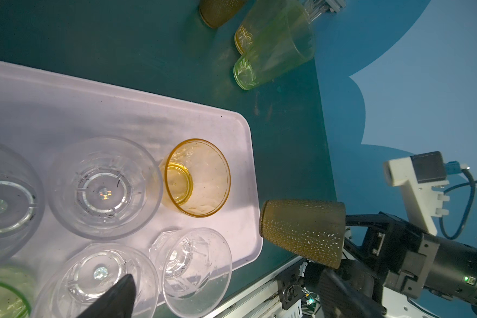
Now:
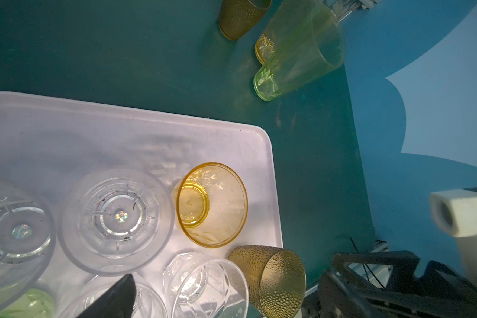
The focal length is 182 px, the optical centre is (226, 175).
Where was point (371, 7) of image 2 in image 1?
[338, 11]
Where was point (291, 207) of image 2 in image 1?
[268, 190]
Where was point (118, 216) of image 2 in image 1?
[101, 193]
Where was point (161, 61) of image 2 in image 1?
[143, 41]
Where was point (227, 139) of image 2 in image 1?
[209, 124]
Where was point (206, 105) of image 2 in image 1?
[188, 90]
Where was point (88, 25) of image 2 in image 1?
out of view
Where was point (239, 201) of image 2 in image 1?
[222, 178]
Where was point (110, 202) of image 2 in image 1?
[93, 179]
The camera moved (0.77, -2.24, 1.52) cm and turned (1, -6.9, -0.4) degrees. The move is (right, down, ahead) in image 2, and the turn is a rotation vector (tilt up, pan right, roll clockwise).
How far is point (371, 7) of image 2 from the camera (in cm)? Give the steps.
In image 1: (338, 11)
Lens distortion: small, but non-square pixels can throw off triangulation
Estimated depth ≈ 54.4 cm
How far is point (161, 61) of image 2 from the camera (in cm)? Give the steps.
In image 1: (143, 41)
Lens distortion: small, but non-square pixels can throw off triangulation
Estimated depth ≈ 27.3 cm
